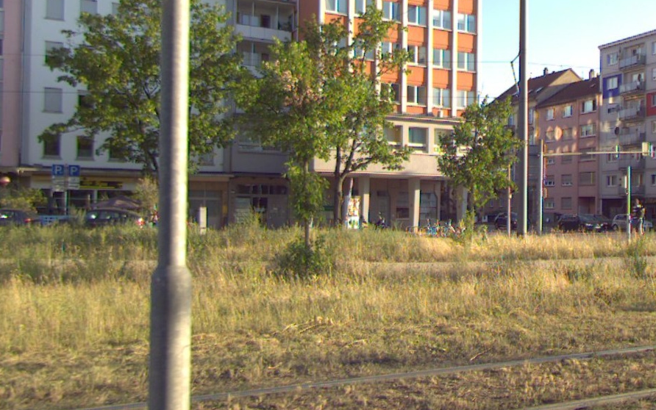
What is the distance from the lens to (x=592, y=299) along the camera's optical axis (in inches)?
422

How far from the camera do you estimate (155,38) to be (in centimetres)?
305

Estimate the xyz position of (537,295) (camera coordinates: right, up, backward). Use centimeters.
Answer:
(347, -144, -1165)

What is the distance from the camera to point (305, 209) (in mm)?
14936

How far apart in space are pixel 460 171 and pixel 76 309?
13456 mm

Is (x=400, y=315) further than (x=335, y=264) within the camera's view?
No

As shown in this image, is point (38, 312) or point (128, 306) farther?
point (128, 306)

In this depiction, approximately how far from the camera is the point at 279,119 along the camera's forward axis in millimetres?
14997

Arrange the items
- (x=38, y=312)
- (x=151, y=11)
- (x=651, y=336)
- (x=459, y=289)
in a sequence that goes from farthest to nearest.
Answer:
(x=459, y=289) > (x=38, y=312) > (x=651, y=336) > (x=151, y=11)

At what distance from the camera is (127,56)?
4319 cm

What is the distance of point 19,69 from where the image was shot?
50.1 metres

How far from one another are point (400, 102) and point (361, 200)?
743 centimetres

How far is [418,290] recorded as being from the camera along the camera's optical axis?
12.8 meters

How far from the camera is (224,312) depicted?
31.3 feet

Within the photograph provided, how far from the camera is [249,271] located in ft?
45.8

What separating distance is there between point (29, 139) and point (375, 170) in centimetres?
2312

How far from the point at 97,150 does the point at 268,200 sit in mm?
12002

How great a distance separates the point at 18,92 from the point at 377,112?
23.5 meters

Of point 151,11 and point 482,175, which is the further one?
point 482,175

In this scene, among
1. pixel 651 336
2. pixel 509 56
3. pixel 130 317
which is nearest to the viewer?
pixel 651 336

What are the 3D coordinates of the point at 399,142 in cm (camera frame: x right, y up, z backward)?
(521, 432, -5150)

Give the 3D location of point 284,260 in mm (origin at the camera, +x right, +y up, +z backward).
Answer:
(-802, -1080, -14924)

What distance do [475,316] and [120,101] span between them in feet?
120
